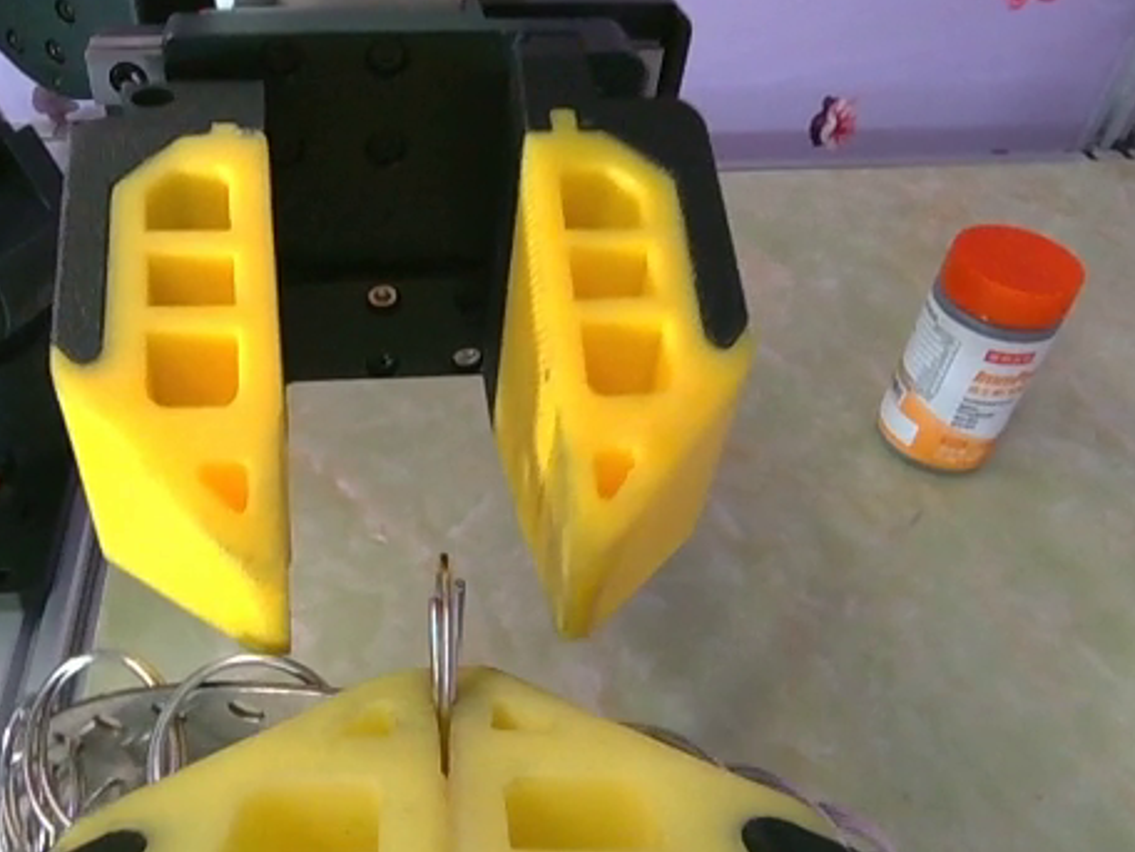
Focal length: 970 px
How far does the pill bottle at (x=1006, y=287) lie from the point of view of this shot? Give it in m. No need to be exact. 0.39 meters.
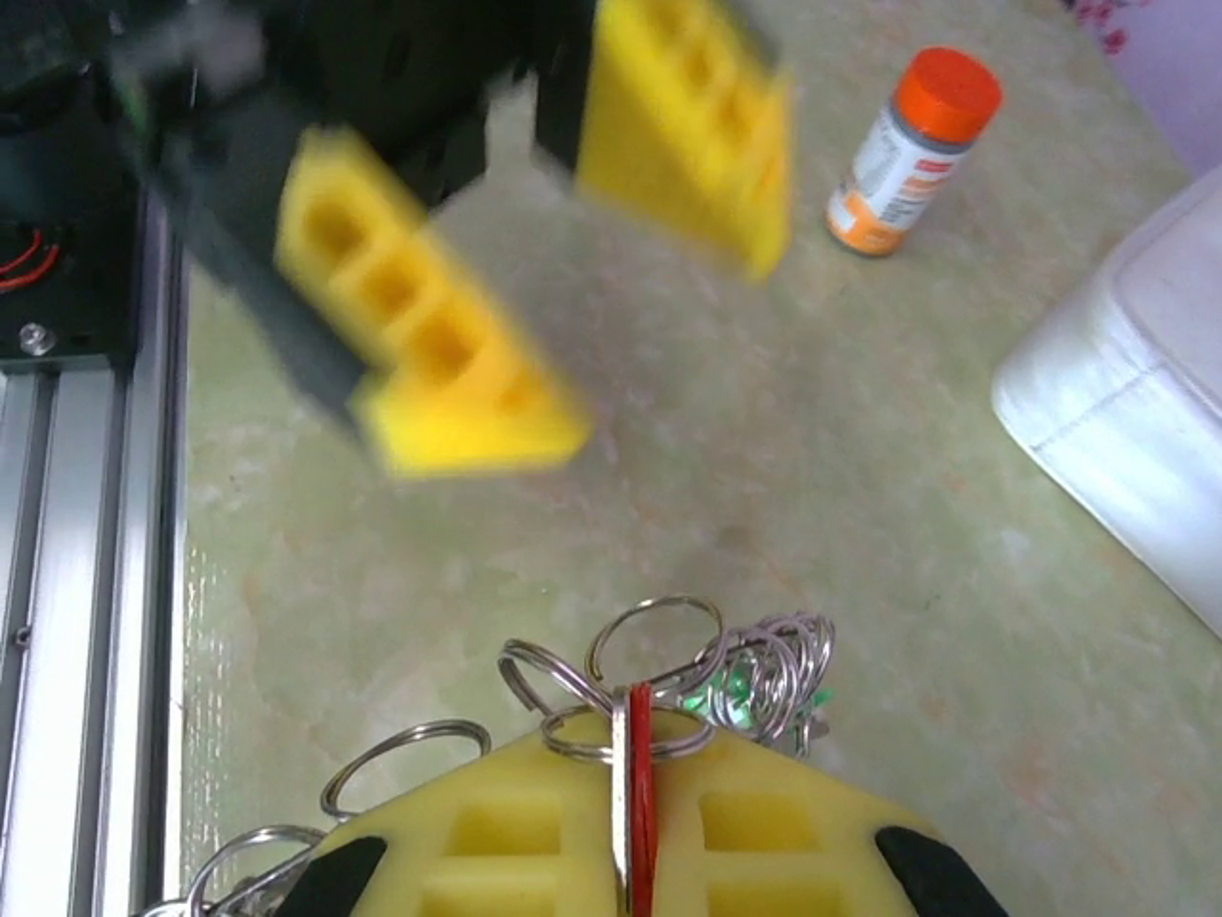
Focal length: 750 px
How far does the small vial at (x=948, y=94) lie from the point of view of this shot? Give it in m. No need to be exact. 0.37 meters.
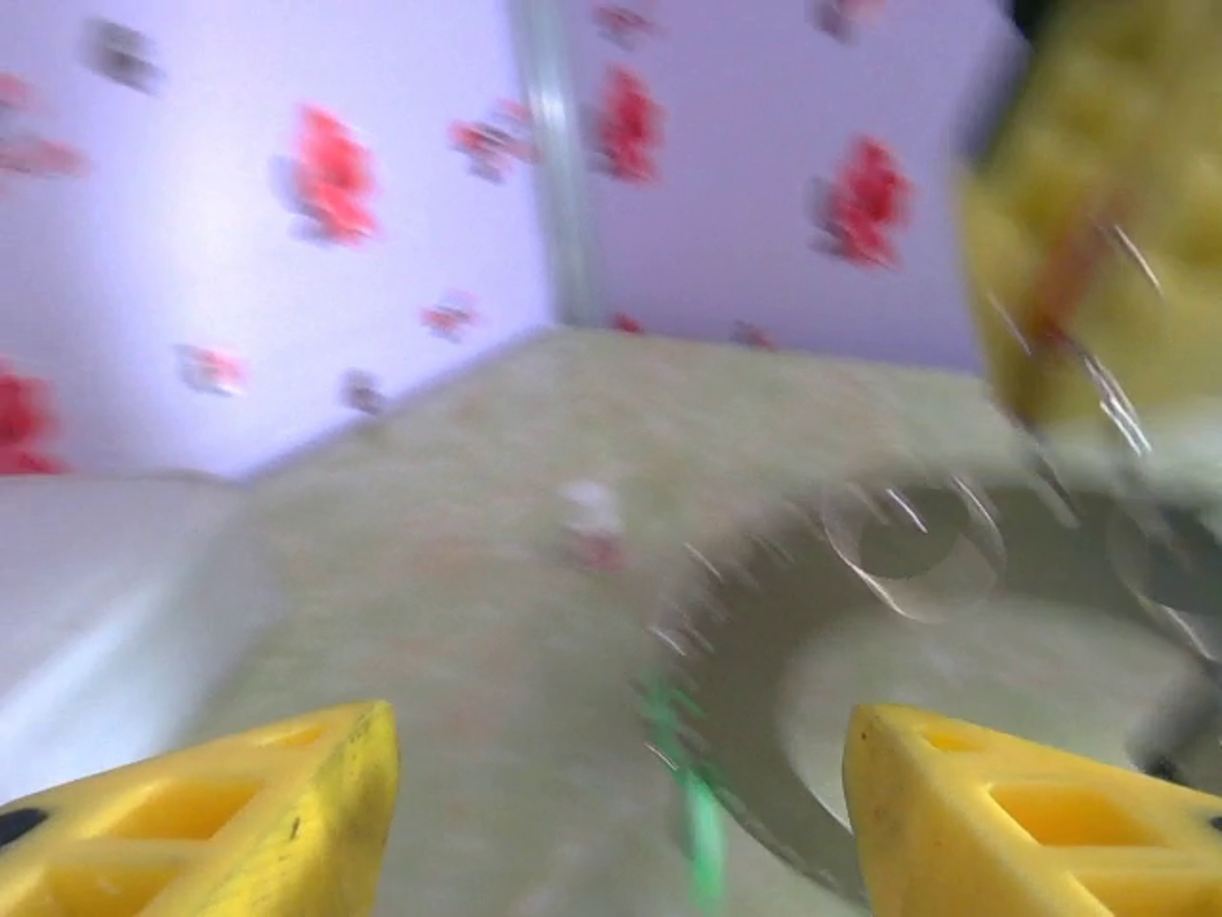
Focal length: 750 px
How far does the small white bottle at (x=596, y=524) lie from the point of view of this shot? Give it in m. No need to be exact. 0.45 meters.
